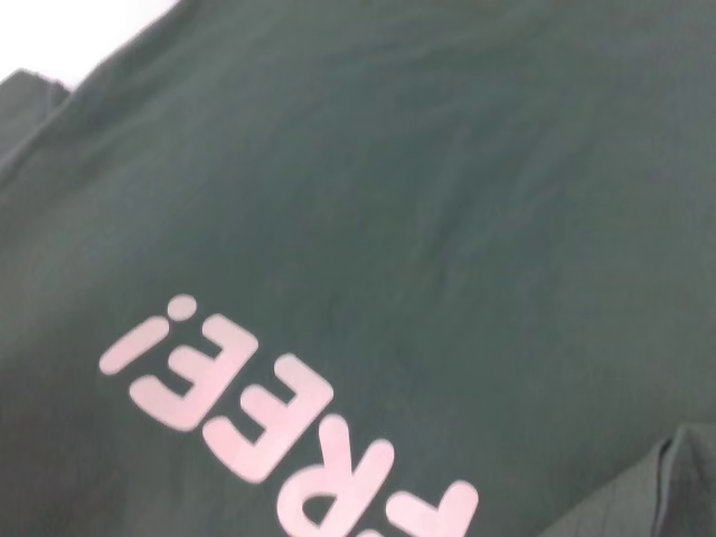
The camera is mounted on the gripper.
distance from camera to point 184,30? It's roughly 45 centimetres from the lens.
distance from point 225,459 to point 615,263? It's about 20 centimetres.
How far from point 184,30 is point 445,48? My estimate is 17 centimetres.
In terms of distance from the camera, does point 615,263 exceed point 445,48? (Y/N) N
Work out which of point 577,236 and point 225,459 is closer to the camera. Point 225,459 is closest.
how far away is point 384,290 from the camera in this shot 32 centimetres, roughly.
Check whether the distance from the camera to point 118,432 is below 60 centimetres. (Y/N) Y
How far is point 577,236 located from point 384,290? About 10 centimetres.
